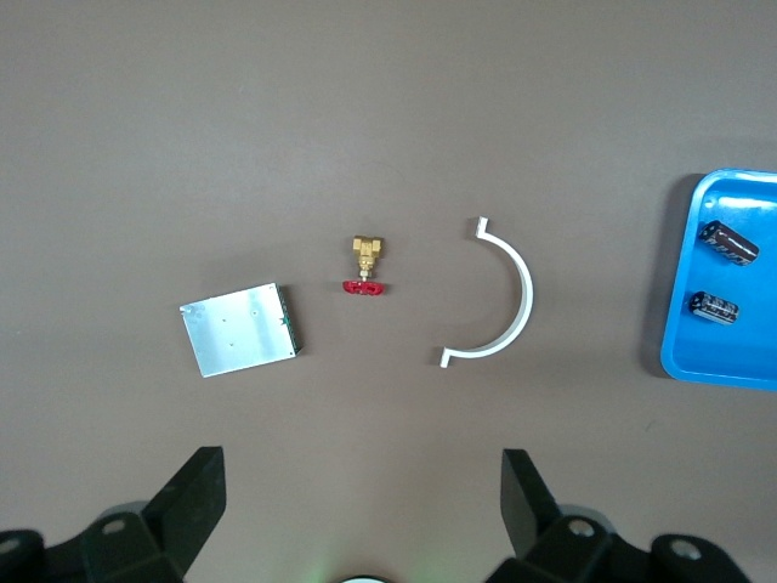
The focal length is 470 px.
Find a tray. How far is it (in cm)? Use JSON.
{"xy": [727, 363], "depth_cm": 61.5}
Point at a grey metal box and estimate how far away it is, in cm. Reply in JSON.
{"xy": [238, 328], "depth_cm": 59.9}
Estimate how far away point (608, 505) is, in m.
0.659
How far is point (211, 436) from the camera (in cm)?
66.6
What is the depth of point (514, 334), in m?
0.597
